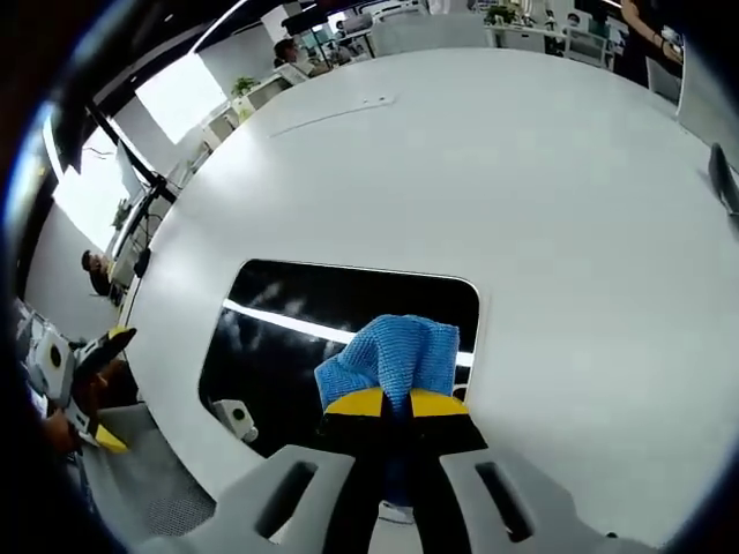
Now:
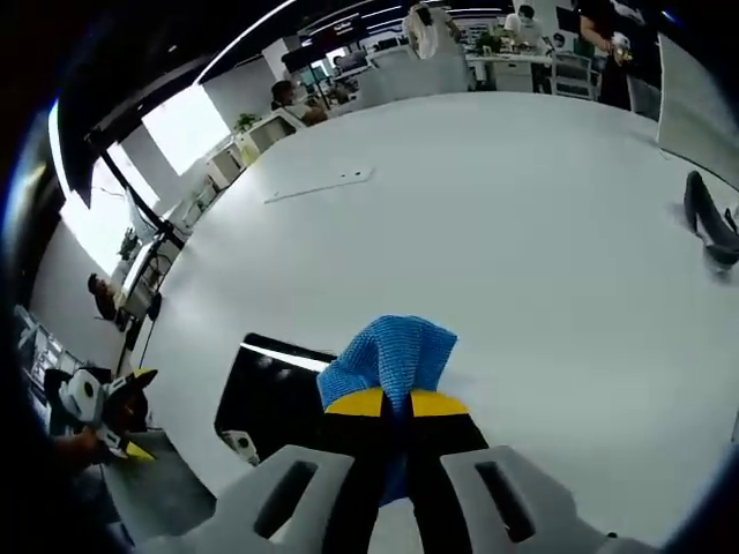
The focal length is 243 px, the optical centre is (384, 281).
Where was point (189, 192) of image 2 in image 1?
[184, 159]
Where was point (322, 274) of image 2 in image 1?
[342, 191]
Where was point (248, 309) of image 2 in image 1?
[245, 243]
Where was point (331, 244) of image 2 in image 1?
[352, 162]
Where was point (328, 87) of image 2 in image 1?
[330, 50]
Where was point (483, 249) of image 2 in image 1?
[537, 168]
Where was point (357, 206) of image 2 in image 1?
[380, 127]
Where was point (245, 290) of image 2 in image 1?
[242, 223]
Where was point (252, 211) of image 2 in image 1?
[252, 151]
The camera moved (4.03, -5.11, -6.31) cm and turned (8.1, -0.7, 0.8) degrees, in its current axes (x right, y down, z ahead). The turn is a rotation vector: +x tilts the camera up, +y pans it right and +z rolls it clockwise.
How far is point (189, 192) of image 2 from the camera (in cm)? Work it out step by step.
In image 1: (184, 159)
Lens distortion: too large to triangulate
Depth ≈ 342.4 cm
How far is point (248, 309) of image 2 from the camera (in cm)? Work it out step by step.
In image 1: (245, 243)
Lens distortion: too large to triangulate
Depth ≈ 33.4 cm
